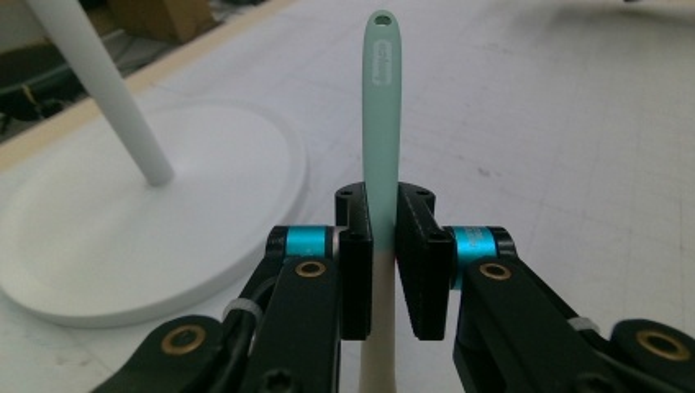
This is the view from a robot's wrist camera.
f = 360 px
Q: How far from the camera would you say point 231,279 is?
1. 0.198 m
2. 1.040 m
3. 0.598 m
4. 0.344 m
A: 1
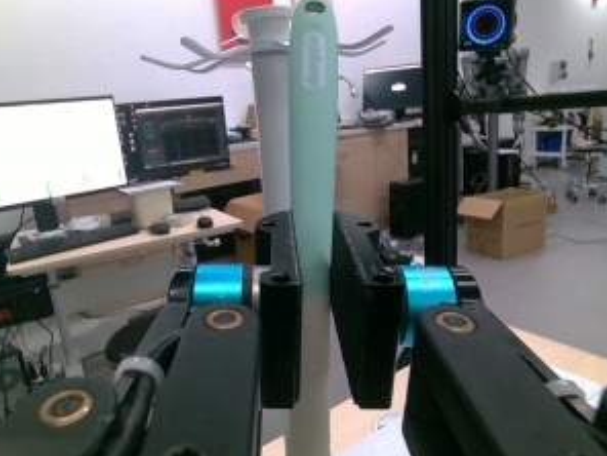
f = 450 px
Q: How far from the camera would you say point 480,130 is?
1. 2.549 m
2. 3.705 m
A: 2
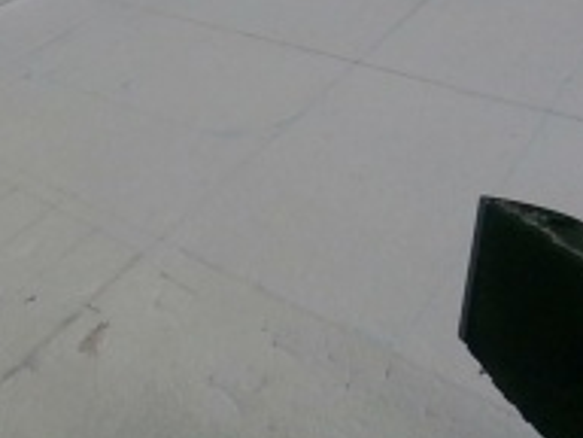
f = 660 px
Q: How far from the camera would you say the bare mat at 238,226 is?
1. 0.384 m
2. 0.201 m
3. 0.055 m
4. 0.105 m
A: 2
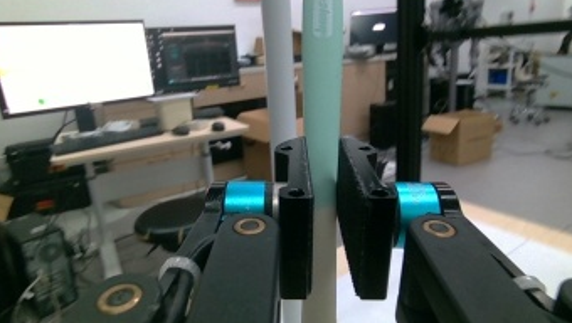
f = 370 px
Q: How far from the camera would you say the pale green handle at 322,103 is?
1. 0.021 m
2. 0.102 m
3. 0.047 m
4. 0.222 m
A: 2
